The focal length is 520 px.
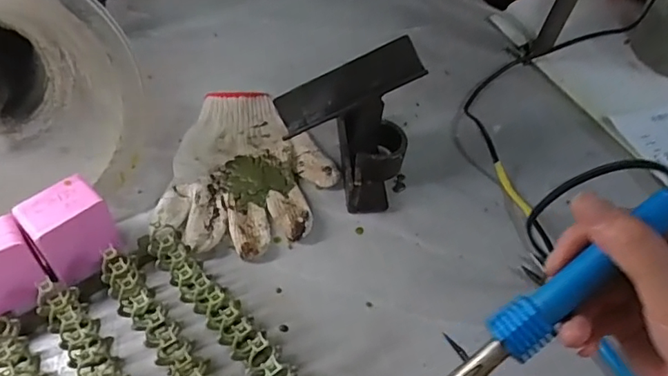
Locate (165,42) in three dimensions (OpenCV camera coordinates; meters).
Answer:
(-0.205, -0.177, 0.639)

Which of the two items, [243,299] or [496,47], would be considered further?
[496,47]

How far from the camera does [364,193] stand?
0.501 metres

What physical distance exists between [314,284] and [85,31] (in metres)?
0.265

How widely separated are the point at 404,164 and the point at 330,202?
0.309ft

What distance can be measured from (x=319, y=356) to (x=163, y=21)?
0.486 m

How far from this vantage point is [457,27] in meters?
0.716

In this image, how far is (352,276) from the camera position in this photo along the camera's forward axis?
1.465 feet

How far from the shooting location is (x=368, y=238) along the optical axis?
473mm

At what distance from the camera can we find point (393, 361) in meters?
0.400

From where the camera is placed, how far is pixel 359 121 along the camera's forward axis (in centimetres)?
47.7

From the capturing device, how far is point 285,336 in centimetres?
40.6

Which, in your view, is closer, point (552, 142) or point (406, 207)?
point (406, 207)

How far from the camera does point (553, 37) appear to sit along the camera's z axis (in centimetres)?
67.5

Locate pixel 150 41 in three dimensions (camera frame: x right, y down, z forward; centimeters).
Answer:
(-22.1, -17.7, 63.4)

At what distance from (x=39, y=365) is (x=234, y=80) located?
371 mm

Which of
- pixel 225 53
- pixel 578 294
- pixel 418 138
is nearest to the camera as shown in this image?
pixel 578 294

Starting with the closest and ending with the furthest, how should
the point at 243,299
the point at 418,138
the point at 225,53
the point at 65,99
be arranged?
the point at 243,299
the point at 65,99
the point at 418,138
the point at 225,53

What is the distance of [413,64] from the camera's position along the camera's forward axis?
0.461 m

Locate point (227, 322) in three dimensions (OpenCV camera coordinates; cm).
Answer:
(-7.2, 9.0, 35.2)

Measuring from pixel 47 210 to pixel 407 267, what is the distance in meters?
0.286

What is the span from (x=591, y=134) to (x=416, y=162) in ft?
0.745

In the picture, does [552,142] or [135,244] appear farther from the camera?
[552,142]
